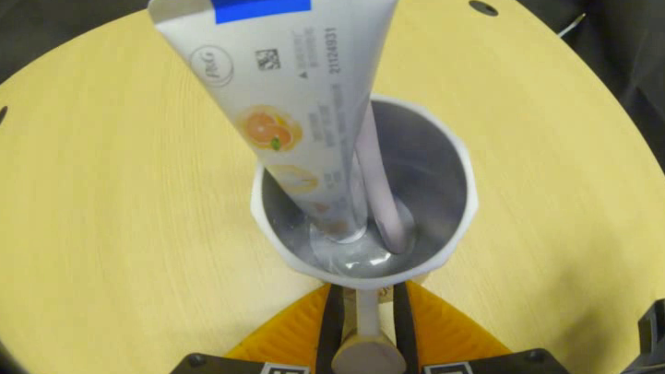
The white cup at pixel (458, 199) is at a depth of 10 centimeters.
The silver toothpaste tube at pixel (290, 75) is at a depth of 5 centimeters.
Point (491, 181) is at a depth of 22 centimeters.
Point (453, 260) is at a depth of 20 centimeters.
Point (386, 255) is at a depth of 15 centimeters.
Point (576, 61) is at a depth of 32 centimeters.
